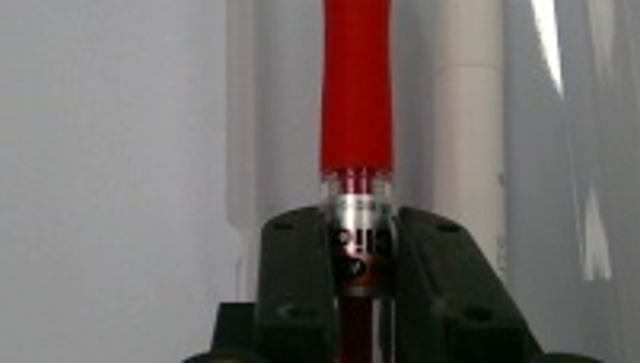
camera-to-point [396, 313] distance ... 3.6 inches.
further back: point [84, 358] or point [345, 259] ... Point [84, 358].
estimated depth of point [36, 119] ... 5.4 inches.
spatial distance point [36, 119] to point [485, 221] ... 3.5 inches.
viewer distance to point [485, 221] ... 4.9 inches.
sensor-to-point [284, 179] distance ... 5.3 inches.
